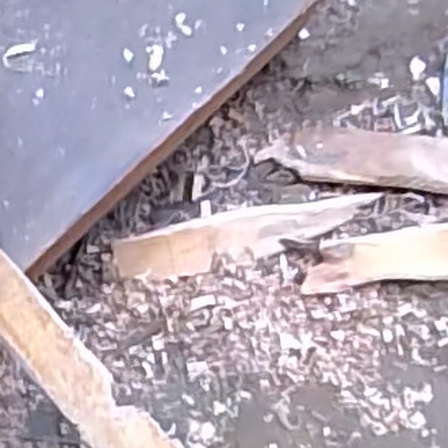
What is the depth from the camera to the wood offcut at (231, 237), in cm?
86.3
